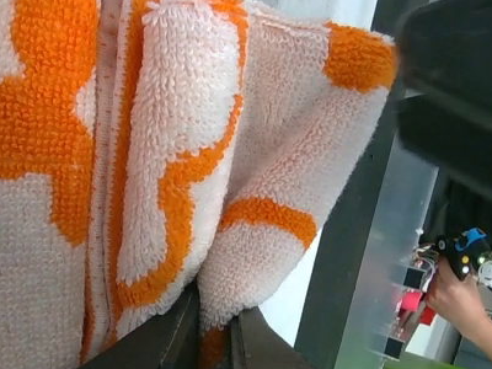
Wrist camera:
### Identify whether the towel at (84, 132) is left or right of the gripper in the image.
left

